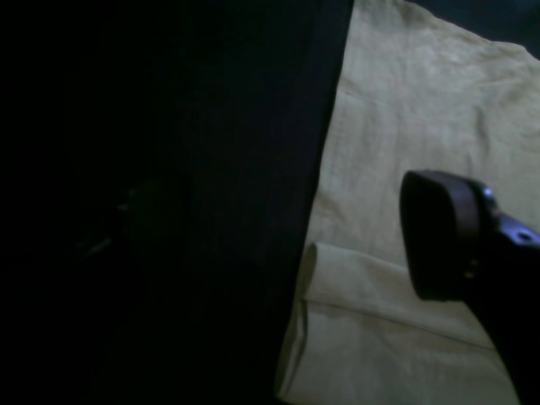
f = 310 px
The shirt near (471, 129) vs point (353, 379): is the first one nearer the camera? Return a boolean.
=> False
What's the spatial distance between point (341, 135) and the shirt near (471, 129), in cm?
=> 11.9 centimetres
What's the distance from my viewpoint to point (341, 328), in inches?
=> 7.9 inches
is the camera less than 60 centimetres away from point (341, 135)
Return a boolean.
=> True
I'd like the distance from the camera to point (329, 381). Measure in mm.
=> 193 millimetres
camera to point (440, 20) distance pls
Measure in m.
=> 0.275 metres
